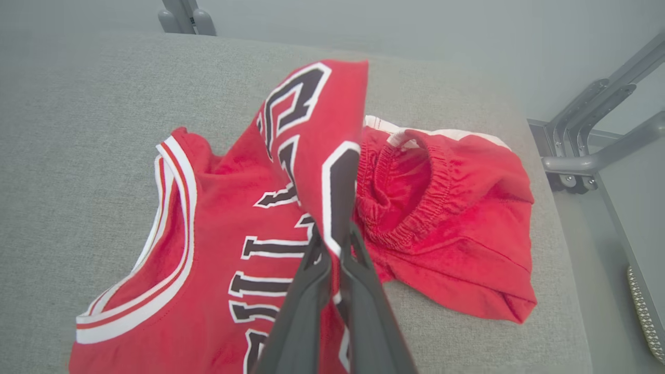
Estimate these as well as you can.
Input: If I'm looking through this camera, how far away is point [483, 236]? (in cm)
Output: Roughly 19 centimeters.
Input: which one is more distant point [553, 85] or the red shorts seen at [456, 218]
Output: Point [553, 85].
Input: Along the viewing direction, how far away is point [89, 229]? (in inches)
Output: Roughly 8 inches.
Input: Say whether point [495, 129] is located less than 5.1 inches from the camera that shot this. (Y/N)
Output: N.
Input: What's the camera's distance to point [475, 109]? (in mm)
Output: Roughly 306 millimeters.
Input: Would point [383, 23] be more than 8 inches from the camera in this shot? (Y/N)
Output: Y.
